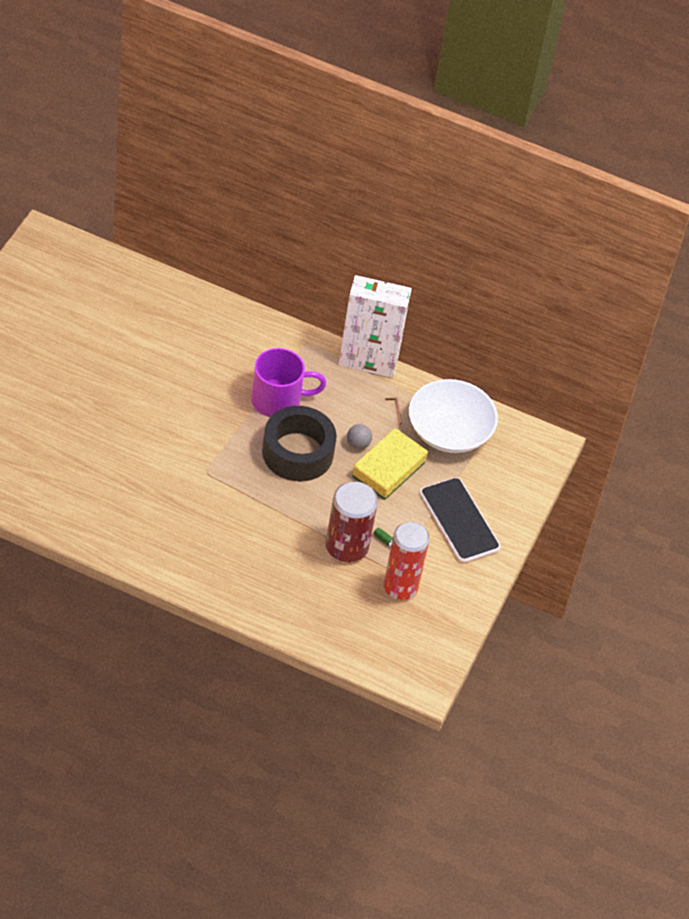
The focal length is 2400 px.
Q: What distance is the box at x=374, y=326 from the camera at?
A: 3.74 metres
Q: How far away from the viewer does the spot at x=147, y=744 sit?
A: 4.46 metres
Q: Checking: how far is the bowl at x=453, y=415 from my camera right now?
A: 3.78 metres
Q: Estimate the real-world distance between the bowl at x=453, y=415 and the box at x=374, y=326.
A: 0.19 metres
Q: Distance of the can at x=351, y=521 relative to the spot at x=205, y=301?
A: 0.56 metres
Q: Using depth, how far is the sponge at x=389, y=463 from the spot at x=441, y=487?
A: 0.09 metres
